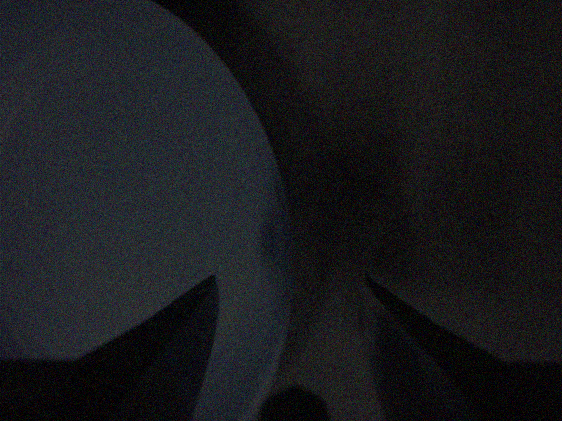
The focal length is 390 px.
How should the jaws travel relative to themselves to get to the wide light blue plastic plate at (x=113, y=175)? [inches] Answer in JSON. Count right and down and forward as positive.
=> {"right_in": -3.0, "down_in": -1.0, "forward_in": 2.4}
